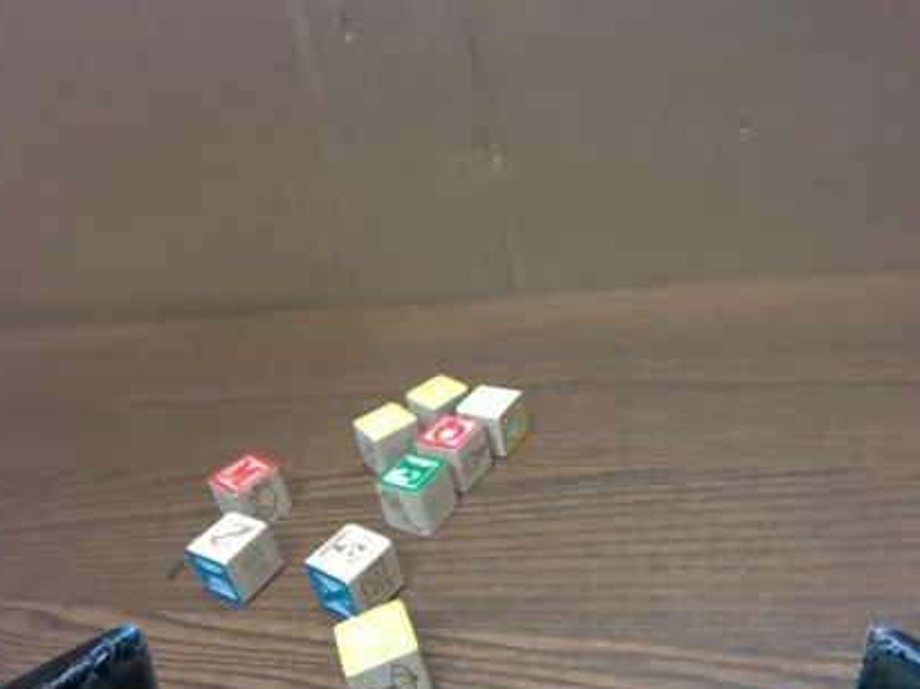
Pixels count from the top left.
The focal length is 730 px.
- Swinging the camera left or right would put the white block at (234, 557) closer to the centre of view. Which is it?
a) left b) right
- a)
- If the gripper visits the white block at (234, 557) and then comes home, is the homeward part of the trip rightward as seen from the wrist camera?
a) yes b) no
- a)
